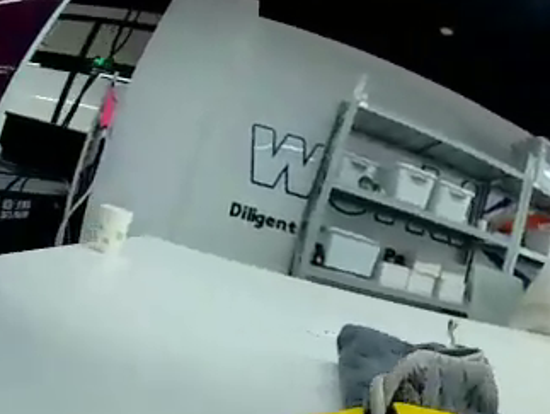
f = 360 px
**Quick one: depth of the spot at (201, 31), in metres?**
about 2.67 m

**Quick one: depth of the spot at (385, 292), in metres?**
about 2.40 m

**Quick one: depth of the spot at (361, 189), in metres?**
about 2.22 m

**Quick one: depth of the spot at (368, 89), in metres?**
about 2.91 m

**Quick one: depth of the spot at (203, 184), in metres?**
about 2.74 m

